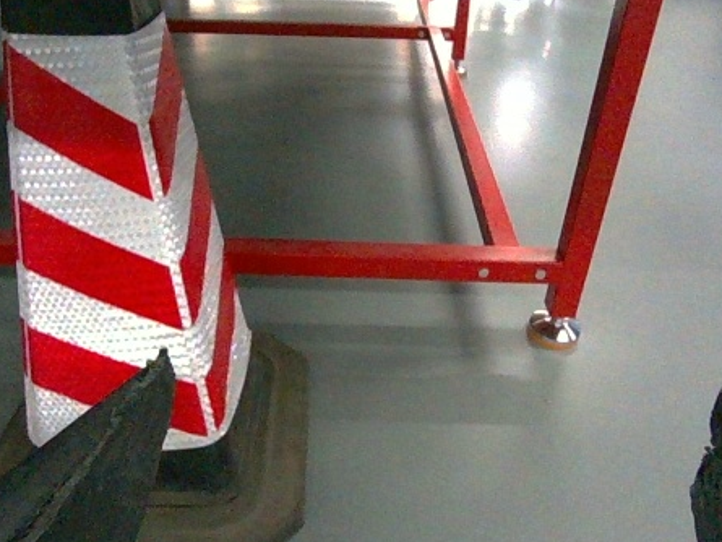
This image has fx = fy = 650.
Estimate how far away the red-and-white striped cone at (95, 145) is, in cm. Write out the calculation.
True span ≈ 16.5 cm
Opposite edges: (9, 151), (195, 139)
Apparent span = √((195 - 9)² + (151 - 139)²) = 186 px
Depth = focal length × true span / apparent span = 650 × 16.5 / 186 = 57.7 cm
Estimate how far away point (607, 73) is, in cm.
76.7
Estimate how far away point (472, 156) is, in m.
1.189
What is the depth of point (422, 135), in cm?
164.2
